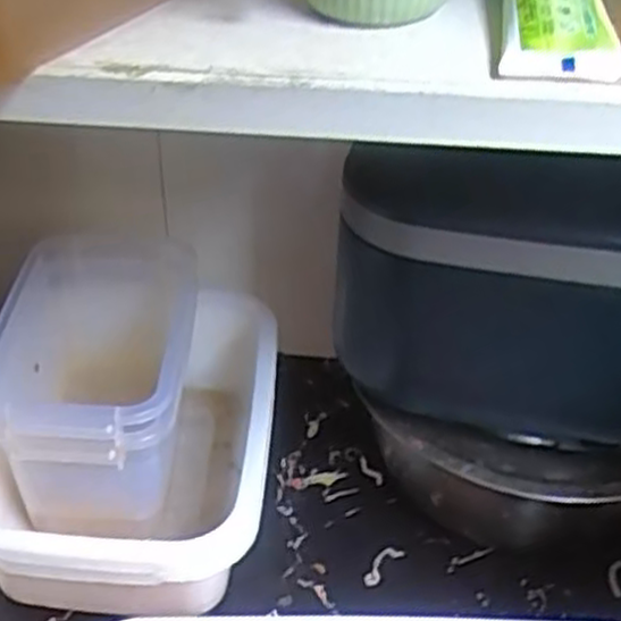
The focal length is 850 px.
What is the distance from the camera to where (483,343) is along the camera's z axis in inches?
21.87

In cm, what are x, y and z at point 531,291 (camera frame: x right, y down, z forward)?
(12.8, -1.1, 51.5)

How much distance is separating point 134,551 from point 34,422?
0.111m

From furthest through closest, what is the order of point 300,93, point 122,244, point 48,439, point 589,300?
1. point 122,244
2. point 48,439
3. point 589,300
4. point 300,93

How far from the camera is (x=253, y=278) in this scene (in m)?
0.777

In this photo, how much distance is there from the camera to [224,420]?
29.87 inches

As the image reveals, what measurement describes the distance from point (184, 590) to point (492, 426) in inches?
10.38

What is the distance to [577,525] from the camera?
2.202ft

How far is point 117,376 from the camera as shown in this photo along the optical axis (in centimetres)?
80.4

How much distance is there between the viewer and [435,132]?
362mm

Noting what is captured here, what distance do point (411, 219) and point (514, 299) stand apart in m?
0.078

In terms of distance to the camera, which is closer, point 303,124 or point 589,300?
point 303,124

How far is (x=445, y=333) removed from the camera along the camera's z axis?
0.568m

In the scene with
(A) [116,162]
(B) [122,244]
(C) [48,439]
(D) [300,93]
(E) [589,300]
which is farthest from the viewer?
(B) [122,244]

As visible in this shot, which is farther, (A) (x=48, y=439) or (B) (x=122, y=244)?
(B) (x=122, y=244)

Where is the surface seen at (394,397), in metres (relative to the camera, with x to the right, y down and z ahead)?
(0.060, 0.063, 0.629)

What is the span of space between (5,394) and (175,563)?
166mm

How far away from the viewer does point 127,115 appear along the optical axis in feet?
1.189

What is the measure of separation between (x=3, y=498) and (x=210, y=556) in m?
0.205

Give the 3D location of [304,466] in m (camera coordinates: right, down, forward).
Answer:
(-0.006, 0.138, 0.763)

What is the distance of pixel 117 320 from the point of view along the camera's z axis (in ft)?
2.536

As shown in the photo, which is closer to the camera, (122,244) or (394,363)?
(394,363)

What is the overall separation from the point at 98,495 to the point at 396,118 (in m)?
0.421
